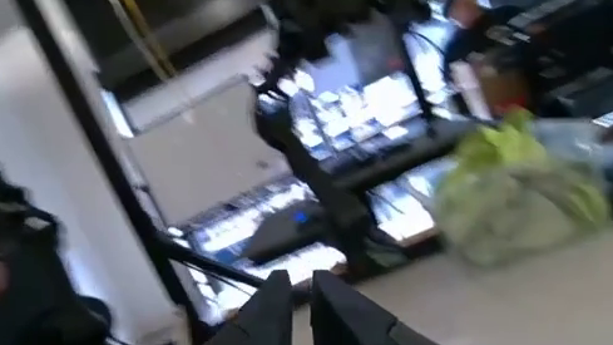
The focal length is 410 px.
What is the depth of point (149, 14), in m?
3.641
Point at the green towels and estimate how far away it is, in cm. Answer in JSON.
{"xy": [515, 190], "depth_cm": 58.4}
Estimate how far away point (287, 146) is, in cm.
81.3
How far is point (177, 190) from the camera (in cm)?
364.4
